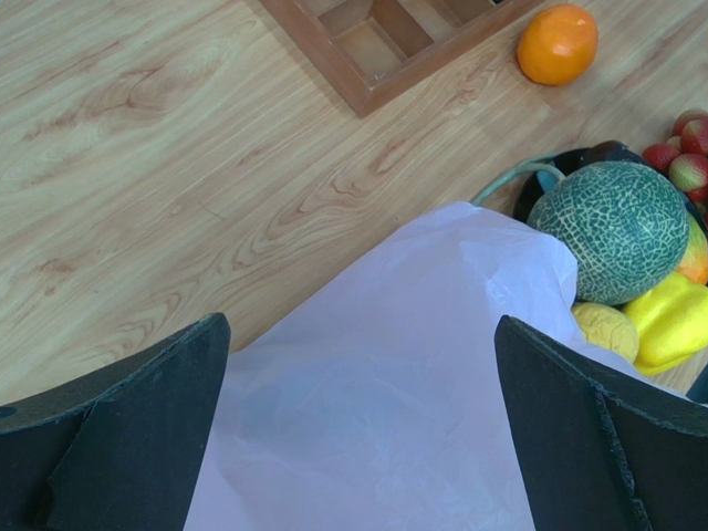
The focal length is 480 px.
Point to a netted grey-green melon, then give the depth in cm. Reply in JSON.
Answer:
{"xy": [623, 229], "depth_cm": 33.7}

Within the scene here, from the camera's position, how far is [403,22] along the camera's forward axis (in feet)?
1.550

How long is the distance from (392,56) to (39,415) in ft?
1.599

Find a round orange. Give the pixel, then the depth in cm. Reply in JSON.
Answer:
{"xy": [555, 45], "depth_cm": 47.5}

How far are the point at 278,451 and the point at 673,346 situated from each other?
0.321 metres

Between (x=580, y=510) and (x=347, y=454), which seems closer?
(x=580, y=510)

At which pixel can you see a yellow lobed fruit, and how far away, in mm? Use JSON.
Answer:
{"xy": [678, 319], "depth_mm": 375}

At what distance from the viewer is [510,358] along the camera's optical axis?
0.133 m

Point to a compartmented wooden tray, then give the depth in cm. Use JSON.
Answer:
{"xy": [374, 56], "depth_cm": 48.6}

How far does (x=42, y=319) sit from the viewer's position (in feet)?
1.226

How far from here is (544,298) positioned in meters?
0.275

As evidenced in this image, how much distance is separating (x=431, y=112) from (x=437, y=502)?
0.386m

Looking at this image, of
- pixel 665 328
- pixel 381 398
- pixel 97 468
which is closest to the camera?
pixel 97 468

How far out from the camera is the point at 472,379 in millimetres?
233

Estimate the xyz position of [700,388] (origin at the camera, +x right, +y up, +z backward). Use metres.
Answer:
(0.342, -0.122, -0.457)

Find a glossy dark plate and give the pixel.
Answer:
(594, 154)

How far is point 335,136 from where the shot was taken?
45.9cm

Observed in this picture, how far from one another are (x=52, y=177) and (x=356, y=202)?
0.259 metres

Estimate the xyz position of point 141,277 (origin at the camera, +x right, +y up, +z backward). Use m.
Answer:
(-0.174, -0.010, -0.394)

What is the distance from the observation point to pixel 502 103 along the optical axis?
50.2 cm

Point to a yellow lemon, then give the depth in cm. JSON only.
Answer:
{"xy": [605, 330], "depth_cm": 35.3}

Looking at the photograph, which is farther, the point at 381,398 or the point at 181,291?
the point at 181,291

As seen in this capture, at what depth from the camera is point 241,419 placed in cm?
27.5
